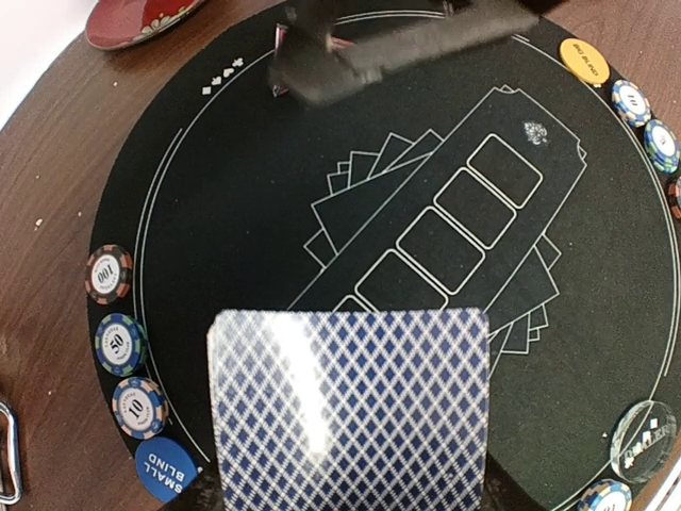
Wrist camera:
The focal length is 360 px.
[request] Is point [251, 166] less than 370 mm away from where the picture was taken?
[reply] yes
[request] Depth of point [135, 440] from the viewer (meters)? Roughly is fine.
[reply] 0.19 m
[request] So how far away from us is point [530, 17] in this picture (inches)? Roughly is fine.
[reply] 3 in
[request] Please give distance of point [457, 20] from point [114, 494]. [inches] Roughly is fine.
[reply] 13 in
